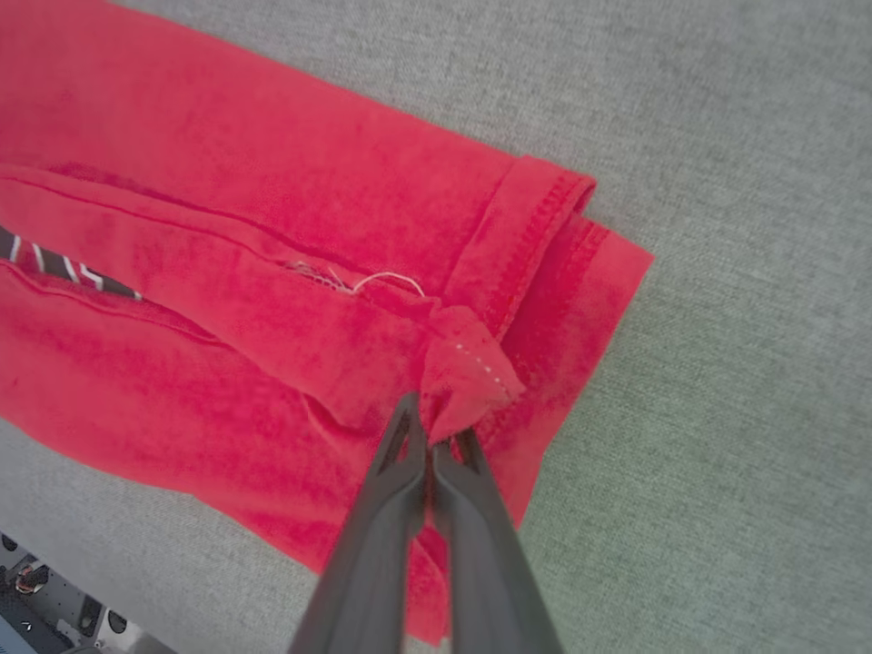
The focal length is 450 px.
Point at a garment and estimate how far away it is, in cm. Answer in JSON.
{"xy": [220, 180], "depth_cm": 13.2}
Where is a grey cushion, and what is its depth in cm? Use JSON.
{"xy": [769, 507], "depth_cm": 11.3}
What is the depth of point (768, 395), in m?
0.11
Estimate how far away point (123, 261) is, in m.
0.14
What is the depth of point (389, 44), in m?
0.13
